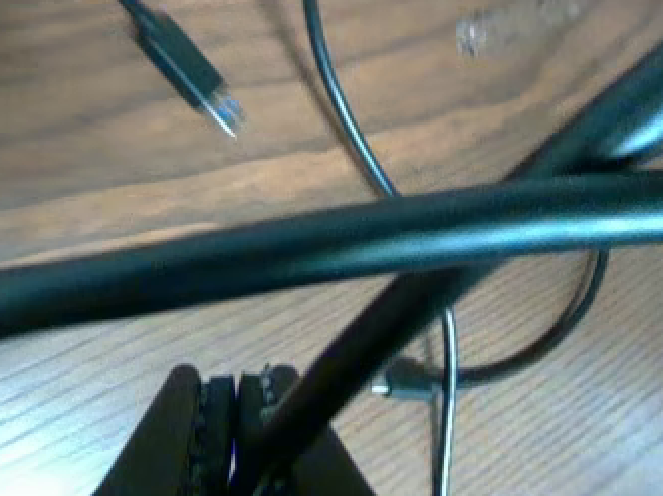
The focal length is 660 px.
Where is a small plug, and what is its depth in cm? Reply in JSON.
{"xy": [175, 55], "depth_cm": 20.7}
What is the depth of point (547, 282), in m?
0.28
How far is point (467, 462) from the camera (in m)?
0.25
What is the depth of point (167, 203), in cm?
20.4
